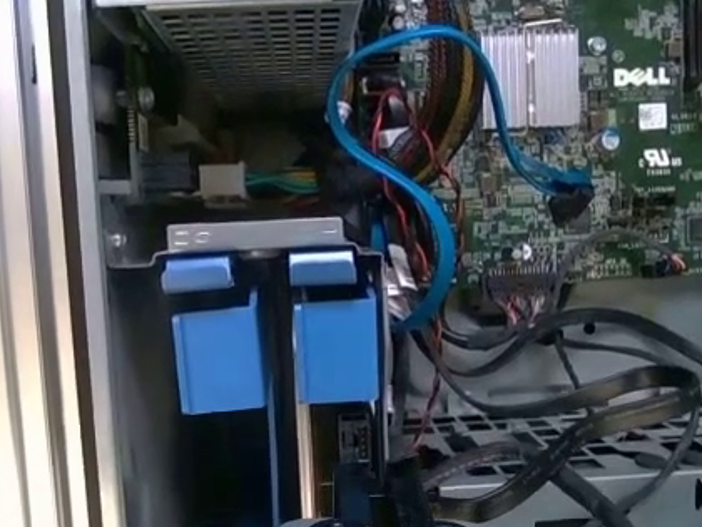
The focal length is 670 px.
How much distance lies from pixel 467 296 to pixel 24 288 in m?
0.21

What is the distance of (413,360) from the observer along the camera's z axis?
1.036 feet

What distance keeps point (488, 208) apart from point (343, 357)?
162mm

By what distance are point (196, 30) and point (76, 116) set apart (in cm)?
4.2

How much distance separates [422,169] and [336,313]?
0.10 meters

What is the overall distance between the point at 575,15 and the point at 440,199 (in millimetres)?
103

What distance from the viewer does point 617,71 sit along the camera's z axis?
1.012ft

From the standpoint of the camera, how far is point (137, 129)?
177mm

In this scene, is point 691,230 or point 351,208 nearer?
point 351,208

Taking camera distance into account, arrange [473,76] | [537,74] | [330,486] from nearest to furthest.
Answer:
[330,486]
[473,76]
[537,74]

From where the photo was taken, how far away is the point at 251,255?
16.7cm

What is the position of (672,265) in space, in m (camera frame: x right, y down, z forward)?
(0.146, 0.001, 0.306)

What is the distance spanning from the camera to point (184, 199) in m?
0.19

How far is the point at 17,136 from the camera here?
30.3 cm

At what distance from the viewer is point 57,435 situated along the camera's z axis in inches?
12.14

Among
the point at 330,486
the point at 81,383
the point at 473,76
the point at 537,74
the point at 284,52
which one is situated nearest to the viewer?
the point at 81,383

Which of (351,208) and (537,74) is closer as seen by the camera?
(351,208)

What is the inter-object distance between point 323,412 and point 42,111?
0.726 feet

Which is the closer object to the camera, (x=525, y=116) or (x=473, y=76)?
(x=473, y=76)

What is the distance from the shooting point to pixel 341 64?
19.9cm

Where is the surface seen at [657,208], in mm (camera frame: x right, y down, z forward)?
(143, -26, 316)

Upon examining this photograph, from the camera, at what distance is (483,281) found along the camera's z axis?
30.7cm

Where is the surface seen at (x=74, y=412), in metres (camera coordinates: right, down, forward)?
(-0.133, 0.072, 0.309)
